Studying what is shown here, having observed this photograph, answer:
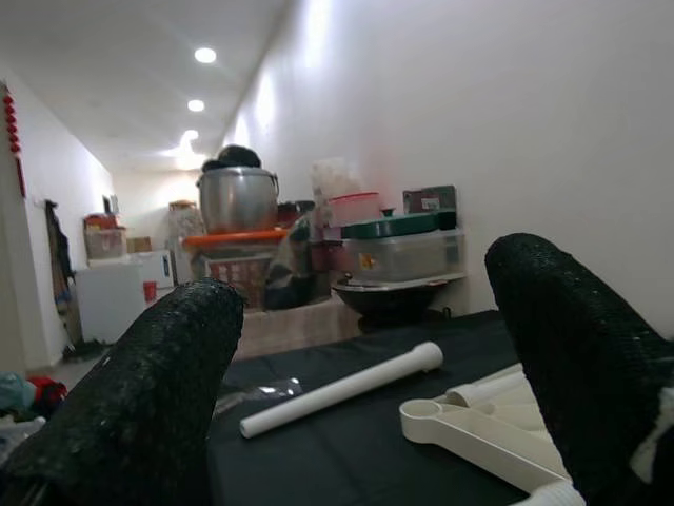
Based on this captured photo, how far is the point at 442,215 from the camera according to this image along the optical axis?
52.32 inches

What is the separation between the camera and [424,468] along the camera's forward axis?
0.512 meters

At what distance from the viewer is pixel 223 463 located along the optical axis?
55.8 cm

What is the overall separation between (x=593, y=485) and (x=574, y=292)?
0.030 metres

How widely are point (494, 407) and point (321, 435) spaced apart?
0.241 metres

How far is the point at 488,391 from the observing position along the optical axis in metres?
0.611

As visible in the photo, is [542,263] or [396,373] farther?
[396,373]

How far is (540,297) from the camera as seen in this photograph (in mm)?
79

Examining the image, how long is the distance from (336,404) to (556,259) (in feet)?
2.173

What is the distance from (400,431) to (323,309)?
912 mm

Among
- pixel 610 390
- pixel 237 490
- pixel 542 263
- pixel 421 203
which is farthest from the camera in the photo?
pixel 421 203

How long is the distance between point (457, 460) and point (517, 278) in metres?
0.515

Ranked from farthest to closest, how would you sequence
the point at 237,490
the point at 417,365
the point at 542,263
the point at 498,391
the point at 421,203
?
the point at 421,203
the point at 417,365
the point at 498,391
the point at 237,490
the point at 542,263

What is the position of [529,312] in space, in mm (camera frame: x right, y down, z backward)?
(36, 12, -83)

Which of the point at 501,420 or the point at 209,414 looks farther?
the point at 501,420

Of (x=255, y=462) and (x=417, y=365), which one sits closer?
(x=255, y=462)

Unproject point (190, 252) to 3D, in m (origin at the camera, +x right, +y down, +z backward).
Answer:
(-0.501, 0.001, -1.421)

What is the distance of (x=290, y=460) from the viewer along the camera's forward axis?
1.811ft

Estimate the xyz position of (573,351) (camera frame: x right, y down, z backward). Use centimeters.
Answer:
(3.8, 1.6, -7.1)

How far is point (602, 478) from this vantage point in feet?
0.213

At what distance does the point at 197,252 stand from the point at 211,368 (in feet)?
4.658

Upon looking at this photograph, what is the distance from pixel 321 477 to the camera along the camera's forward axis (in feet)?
1.678

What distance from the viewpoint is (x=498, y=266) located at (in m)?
0.096
